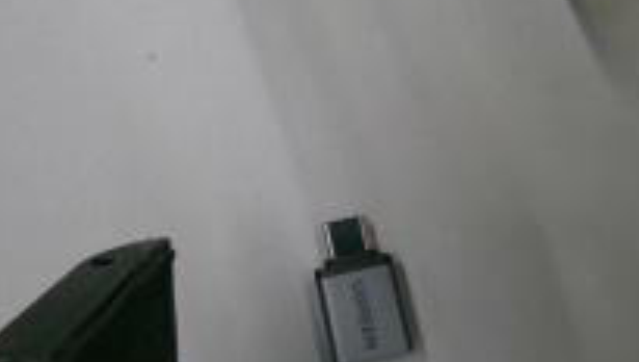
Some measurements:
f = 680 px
Operator: Does the small silver adapter near <363, 310> sit beyond the 26 centimetres mark from the camera?
Robot: no
Operator: At what distance from the camera does point <244, 60> appear? I need it in centimeters.
Robot: 14.0 centimetres
Operator: Depth to point <587, 257>, please. I need it in centimeters.
Robot: 12.6 centimetres
Operator: Quick one: depth of point <204, 182>? I need it in centimeters.
Robot: 13.4 centimetres
Operator: i need the depth for point <453, 45>
I need it in centimeters.
Robot: 13.9 centimetres
Operator: Now find how far point <313, 351> is from the small silver adapter near <363, 310>. I need it in centimeters.
Robot: 1.3 centimetres
